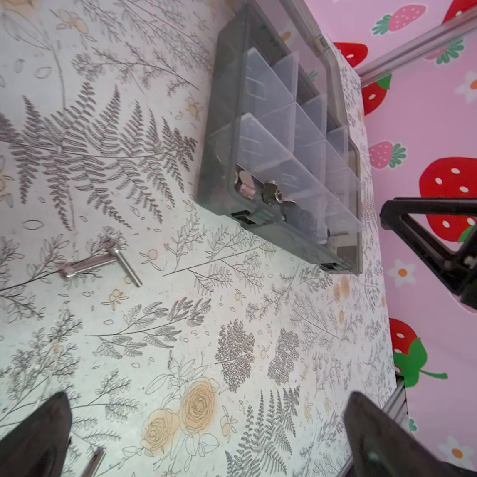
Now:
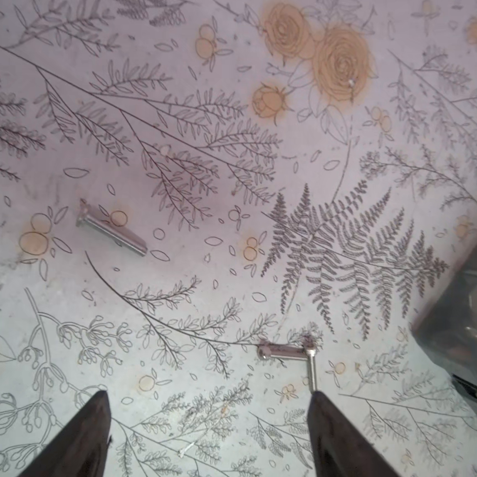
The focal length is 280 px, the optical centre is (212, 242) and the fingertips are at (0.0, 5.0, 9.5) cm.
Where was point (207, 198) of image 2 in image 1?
out of view
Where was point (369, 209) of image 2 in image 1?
[106, 108]
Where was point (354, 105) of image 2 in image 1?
[36, 8]
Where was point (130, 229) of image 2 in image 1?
out of view
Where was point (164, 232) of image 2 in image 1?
out of view
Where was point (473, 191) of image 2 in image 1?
[185, 76]
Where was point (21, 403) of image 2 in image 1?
out of view
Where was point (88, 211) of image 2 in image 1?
out of view
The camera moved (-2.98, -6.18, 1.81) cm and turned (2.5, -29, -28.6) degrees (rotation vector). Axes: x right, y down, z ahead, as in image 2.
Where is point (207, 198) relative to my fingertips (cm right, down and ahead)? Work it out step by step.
Same point in image 1: out of view, so can't triangulate
Depth by eye ≈ 16.1 cm
Right of the camera = (x − centre x) × depth ÷ focal length = (207 − 212) × 16.1 ÷ 280 = -0.3 cm
Down from the camera = (y − centre y) × depth ÷ focal length = (198 − 242) × 16.1 ÷ 280 = -2.5 cm
Offset = (right, down, depth) − fingertips = (-0.3, -2.5, 16.1) − (0.0, 5.0, 9.5) = (-0.3, -7.5, 6.6) cm
Would closing now pinch that exact spot? no
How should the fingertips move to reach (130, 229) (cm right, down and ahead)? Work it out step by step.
Same point in image 1: out of view, so can't triangulate
Depth by eye ≈ 15.1 cm
Right of the camera = (x − centre x) × depth ÷ focal length = (130 − 212) × 15.1 ÷ 280 = -4.4 cm
Down from the camera = (y − centre y) × depth ÷ focal length = (229 − 242) × 15.1 ÷ 280 = -0.7 cm
Offset = (right, down, depth) − fingertips = (-4.4, -0.7, 15.1) − (0.0, 5.0, 9.5) = (-4.4, -5.7, 5.6) cm
Would closing now pinch that exact spot? no
